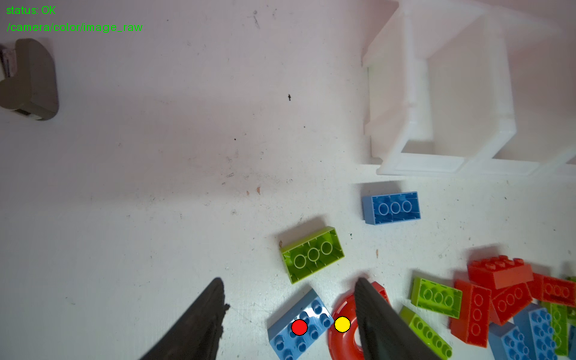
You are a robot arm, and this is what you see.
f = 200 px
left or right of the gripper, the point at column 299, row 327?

To bring the tool in line with the point at column 299, row 327, nudge it right.

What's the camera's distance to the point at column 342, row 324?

The range from the camera to the point at column 342, row 324 is 8.8 inches.

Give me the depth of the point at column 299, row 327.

The distance between the lens and the point at column 299, row 327 is 8.1 inches.

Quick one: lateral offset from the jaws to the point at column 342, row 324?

The arm's lateral step to align the jaws with the point at column 342, row 324 is 2.4 inches right.

